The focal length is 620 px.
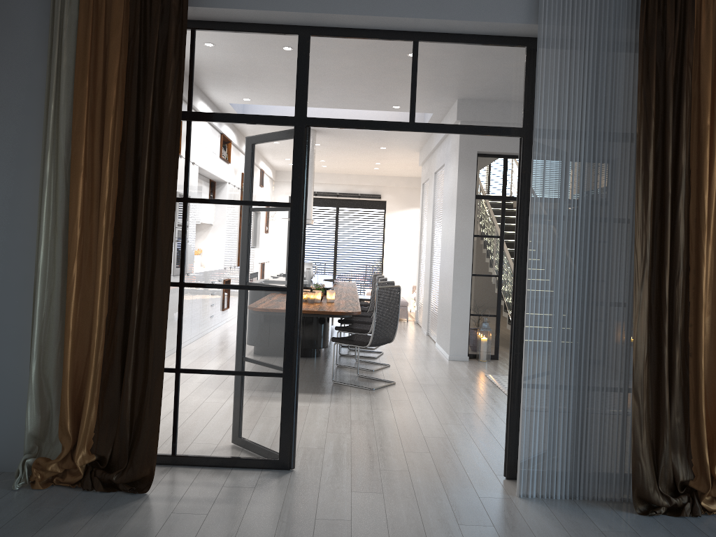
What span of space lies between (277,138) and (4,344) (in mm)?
1964

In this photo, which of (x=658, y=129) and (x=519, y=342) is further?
(x=519, y=342)

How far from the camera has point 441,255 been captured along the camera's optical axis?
29.7ft

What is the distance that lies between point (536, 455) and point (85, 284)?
272 centimetres

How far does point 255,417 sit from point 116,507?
920 mm

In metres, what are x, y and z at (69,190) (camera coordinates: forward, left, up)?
(3.49, 1.62, 0.35)

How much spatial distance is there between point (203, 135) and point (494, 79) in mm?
1805

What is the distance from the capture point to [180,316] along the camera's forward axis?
3.76m

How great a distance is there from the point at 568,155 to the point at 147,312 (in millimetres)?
2523

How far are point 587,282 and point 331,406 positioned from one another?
264 cm

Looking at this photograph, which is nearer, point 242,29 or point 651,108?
point 651,108

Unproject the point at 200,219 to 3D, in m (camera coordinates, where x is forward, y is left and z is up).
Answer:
(3.77, 0.96, 0.20)

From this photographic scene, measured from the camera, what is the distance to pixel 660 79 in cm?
348

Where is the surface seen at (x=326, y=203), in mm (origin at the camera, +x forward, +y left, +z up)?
(16444, 825, 1304)

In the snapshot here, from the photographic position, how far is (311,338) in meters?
7.53

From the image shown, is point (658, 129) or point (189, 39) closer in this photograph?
point (658, 129)

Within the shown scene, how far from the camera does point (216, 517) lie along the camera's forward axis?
3071 mm

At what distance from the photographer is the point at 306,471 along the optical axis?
12.3ft

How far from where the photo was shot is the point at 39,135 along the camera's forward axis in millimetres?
3532

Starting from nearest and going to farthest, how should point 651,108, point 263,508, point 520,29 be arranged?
point 263,508, point 651,108, point 520,29

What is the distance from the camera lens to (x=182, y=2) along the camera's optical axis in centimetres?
345

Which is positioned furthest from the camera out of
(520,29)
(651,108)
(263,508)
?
(520,29)

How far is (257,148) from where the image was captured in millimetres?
3768
